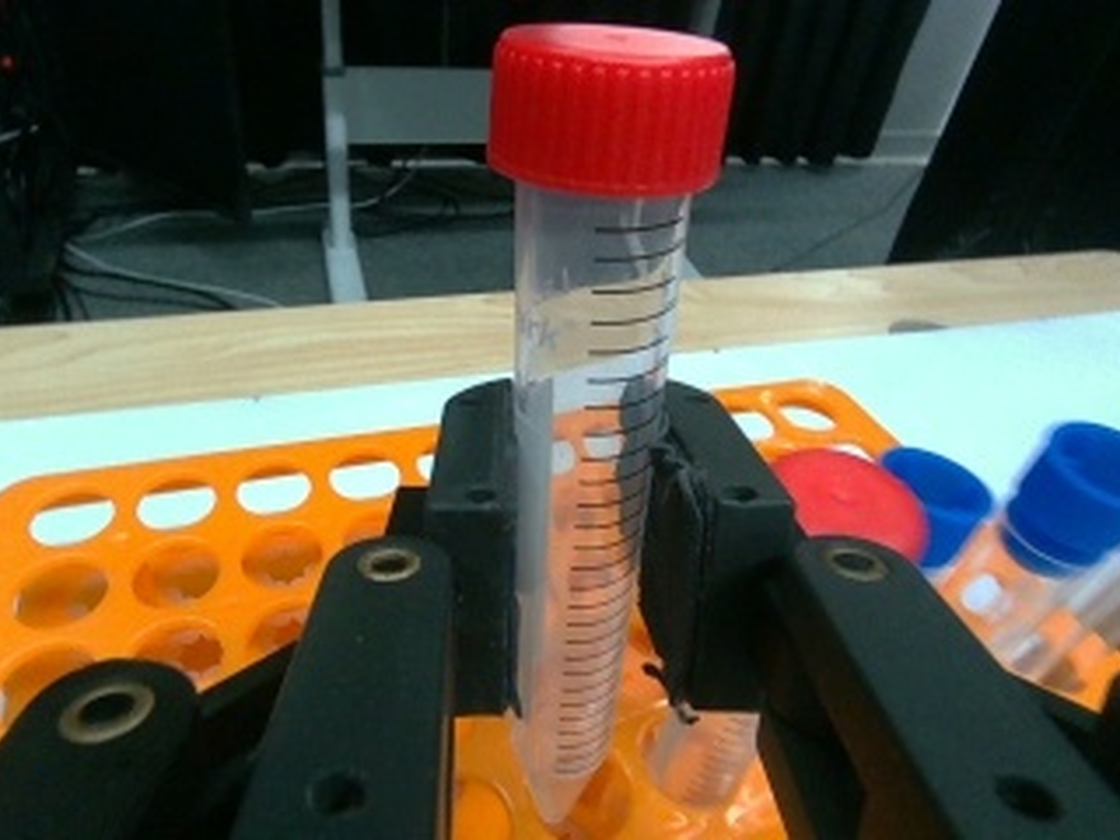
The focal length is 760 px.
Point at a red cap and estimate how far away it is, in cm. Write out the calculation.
Pixel: (610, 106)
Edge pixels: (491, 102), (725, 119)
Size in pixels = sqrt((725 - 491)^2 + (119 - 102)^2) = 235 px
Actual size: about 2.1 cm
Distance = focal length * actual size / size in pixels = 760 * 2.1 / 235 = 6.8 cm
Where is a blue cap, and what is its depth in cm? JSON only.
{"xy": [1100, 481], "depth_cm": 10.4}
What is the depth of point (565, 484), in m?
0.082
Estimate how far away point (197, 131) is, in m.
1.442
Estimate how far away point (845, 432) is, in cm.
22.8
